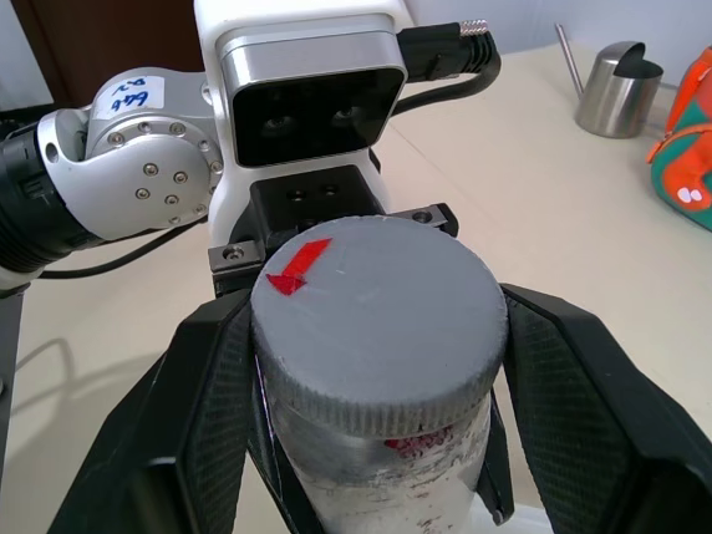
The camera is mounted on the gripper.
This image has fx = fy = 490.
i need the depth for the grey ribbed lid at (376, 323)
8.9 centimetres

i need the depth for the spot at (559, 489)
7.6 centimetres

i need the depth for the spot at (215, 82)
11.5 centimetres

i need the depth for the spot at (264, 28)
10.3 centimetres

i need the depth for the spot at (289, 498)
10.4 centimetres

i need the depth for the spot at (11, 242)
19.2 centimetres

